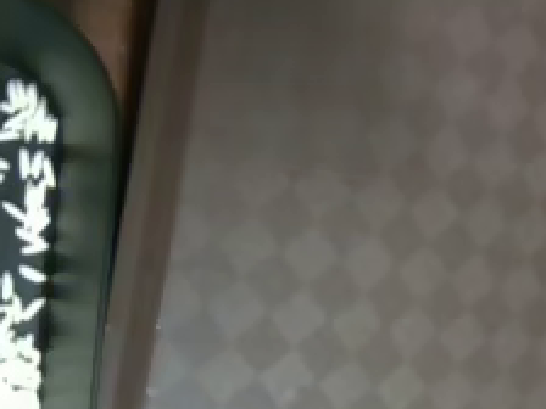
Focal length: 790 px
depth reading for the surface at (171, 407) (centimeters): 21
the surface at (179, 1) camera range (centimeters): 21
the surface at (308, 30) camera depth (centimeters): 22
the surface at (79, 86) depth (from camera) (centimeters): 20
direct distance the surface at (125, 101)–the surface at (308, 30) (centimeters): 5
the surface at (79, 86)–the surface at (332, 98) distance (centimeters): 7
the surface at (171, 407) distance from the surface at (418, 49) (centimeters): 12
